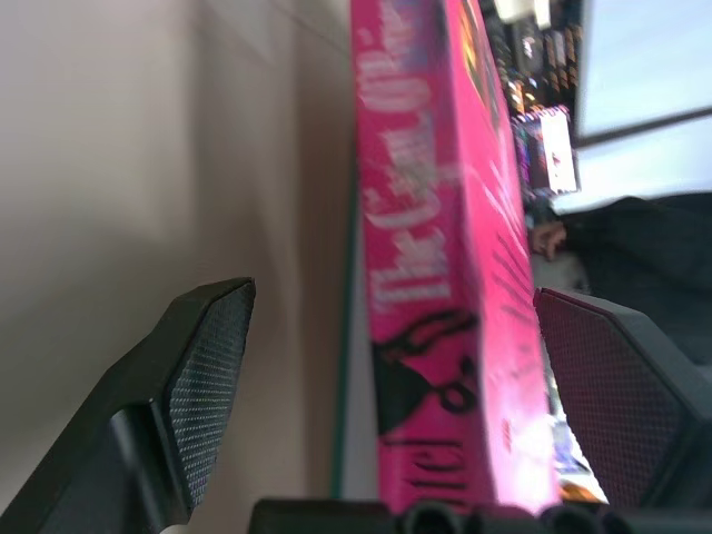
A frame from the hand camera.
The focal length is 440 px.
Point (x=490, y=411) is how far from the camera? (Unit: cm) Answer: The camera is 9.1cm from point (x=490, y=411).
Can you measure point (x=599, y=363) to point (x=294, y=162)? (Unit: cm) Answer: 13.0cm or so.
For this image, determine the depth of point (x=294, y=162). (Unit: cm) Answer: Its depth is about 17.3cm.
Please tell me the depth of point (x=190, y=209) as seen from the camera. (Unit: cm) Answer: The camera is 12.1cm from point (x=190, y=209).
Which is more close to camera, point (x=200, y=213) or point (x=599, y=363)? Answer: The nearer one is point (x=599, y=363).
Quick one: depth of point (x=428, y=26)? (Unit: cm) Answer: Looks like 10.6cm.
